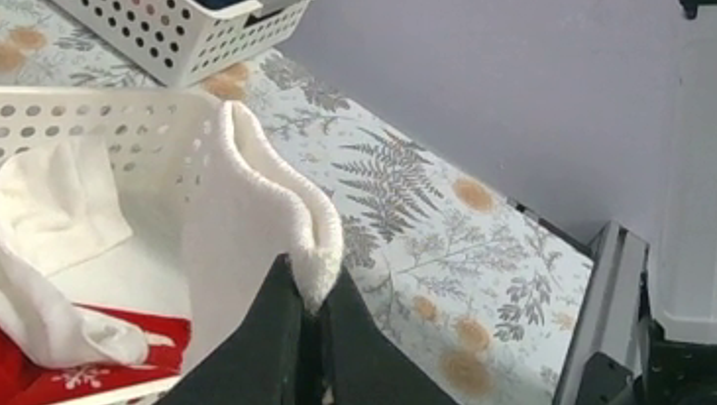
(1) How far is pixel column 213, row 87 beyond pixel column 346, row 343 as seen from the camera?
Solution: 0.60 meters
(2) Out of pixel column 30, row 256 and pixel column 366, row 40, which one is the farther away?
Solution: Pixel column 366, row 40
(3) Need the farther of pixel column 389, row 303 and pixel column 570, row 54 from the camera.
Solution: Pixel column 570, row 54
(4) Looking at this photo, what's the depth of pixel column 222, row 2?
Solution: 0.71 meters
